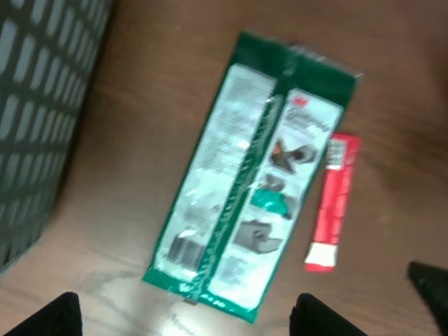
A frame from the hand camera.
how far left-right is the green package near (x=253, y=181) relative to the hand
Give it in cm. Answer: 7.8 to the right
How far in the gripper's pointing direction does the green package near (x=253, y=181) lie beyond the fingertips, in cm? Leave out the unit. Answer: 27.2
